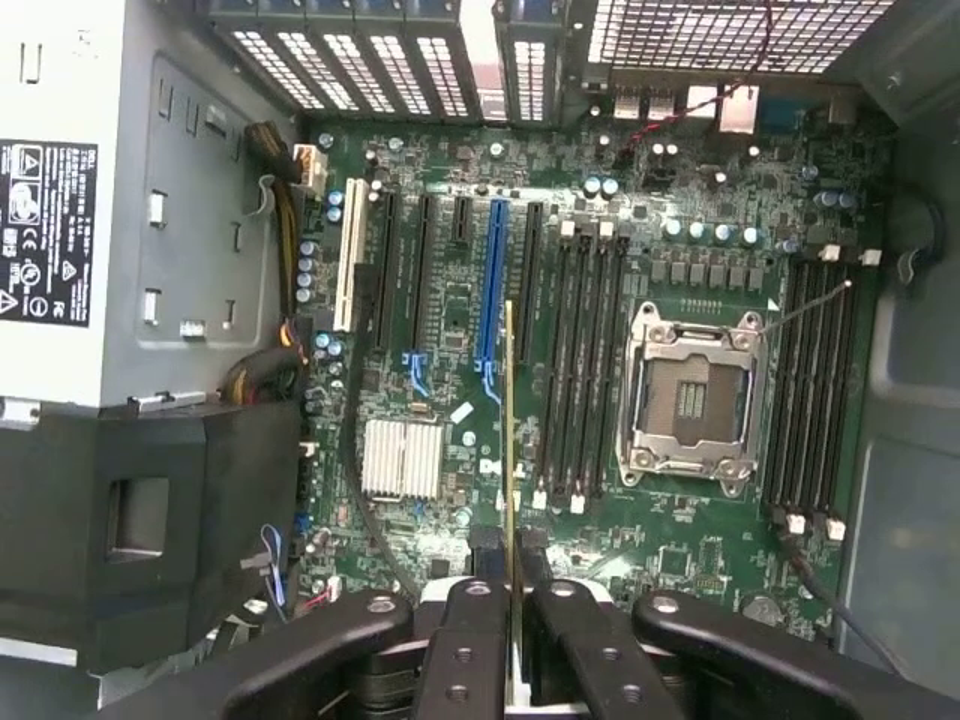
From the camera's view, to reach the silver heatsink, which way must the power supply travel horizontally? Return JSON.
Answer:
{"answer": "right"}
To end up at the power supply, should the processor socket be nudged left or right? Return JSON.
Answer:
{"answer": "left"}
Would a 3.7in gap between the fingers be too small for the silver heatsink? Return JSON.
Answer:
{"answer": false}
To drag the power supply across to the processor socket, does it go up or down in the image? Return JSON.
Answer:
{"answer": "down"}
The power supply stays put; to reach it, must the silver heatsink move farther from the camera or closer to it? Return JSON.
Answer:
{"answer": "closer"}
Moving the silver heatsink toward the power supply: up or down, as seen in the picture? Return JSON.
Answer:
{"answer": "up"}
